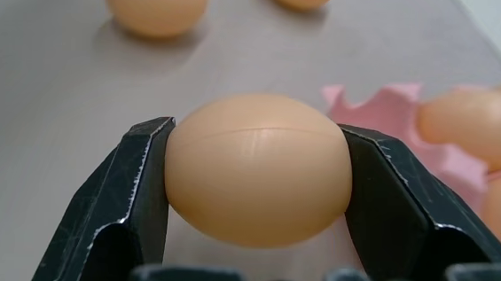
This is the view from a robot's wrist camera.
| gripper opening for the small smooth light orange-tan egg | 0.044 metres |
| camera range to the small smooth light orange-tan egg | 0.075 metres |
